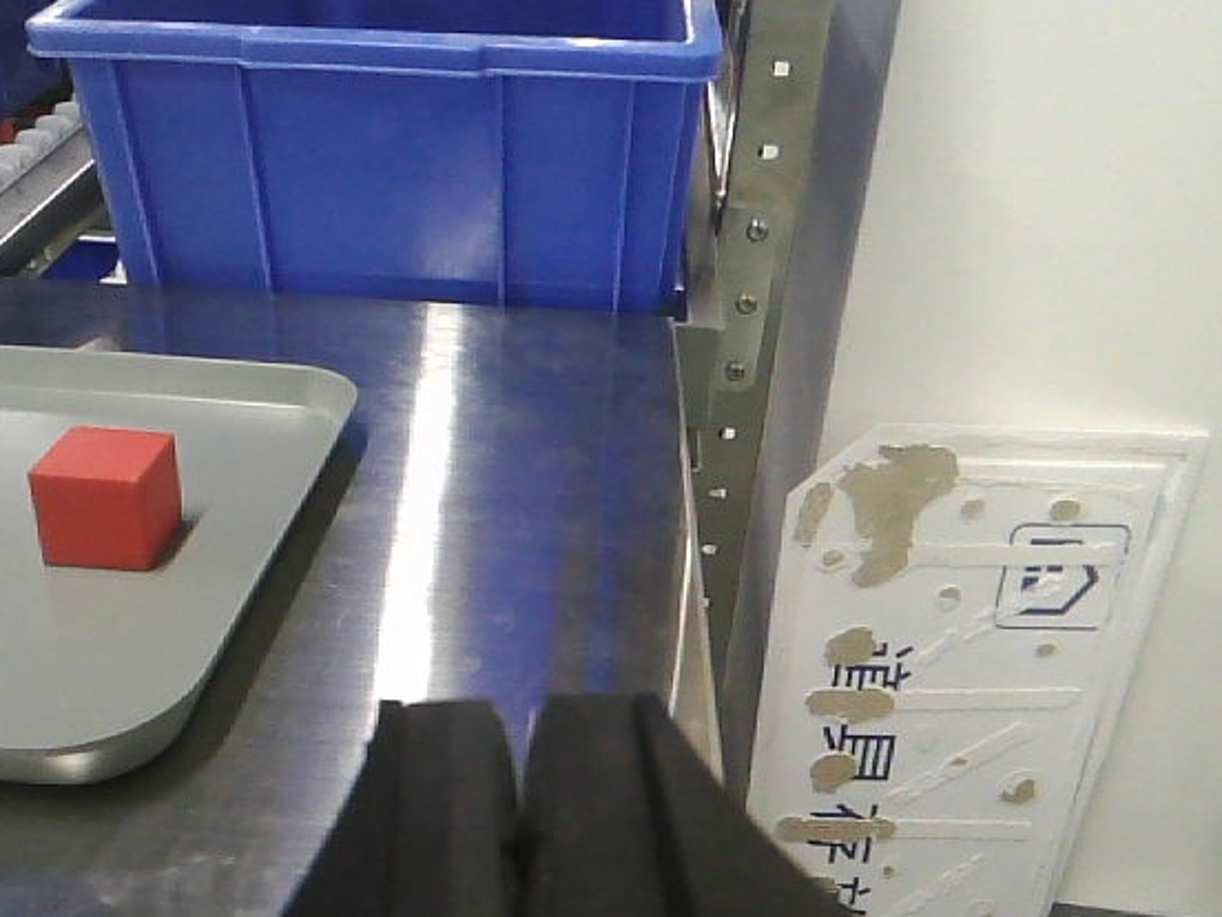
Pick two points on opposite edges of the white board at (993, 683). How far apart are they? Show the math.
True size ≈ 33.5 cm
Endpoints: (773, 608), (1112, 724)
Size in the image = sqrt((1112 - 773)^2 + (724 - 608)^2) = 358 px
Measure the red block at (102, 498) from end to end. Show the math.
True size ≈ 4.7 cm
Endpoints: (32, 498), (180, 498)
Size in the image = 180 - 32 = 148 px
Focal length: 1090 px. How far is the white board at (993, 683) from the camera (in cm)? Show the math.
Distance from the camera = focal length * true size / size in the image = 1090 * 33.5 / 358 = 102.0 cm
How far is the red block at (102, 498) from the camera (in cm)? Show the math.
Distance from the camera = focal length * true size / size in the image = 1090 * 4.7 / 148 = 34.6 cm
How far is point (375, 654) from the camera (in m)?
0.345
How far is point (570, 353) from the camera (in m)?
0.555
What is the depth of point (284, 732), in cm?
31.4
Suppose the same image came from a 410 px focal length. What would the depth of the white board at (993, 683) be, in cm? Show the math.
Distance from the camera = focal length * true size / size in the image = 410 * 33.5 / 358 = 38.4 cm
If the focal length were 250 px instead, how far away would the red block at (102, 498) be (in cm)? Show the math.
Distance from the camera = focal length * true size / size in the image = 250 * 4.7 / 148 = 7.9 cm
